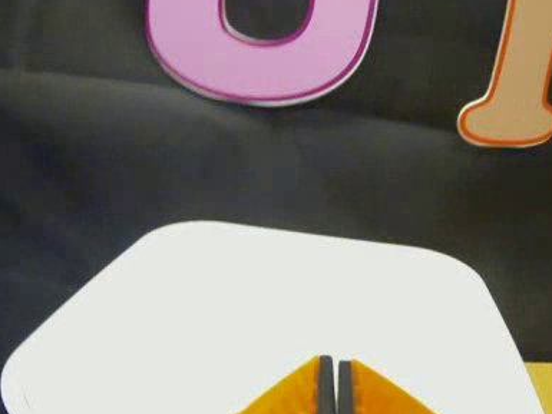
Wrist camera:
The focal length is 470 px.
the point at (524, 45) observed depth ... 35.2 centimeters
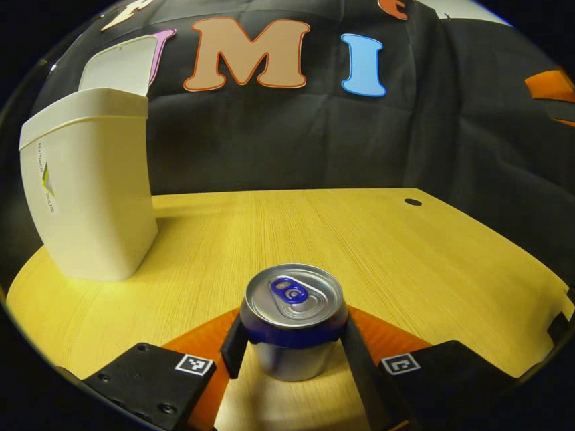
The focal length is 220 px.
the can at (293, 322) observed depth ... 9.4 centimeters
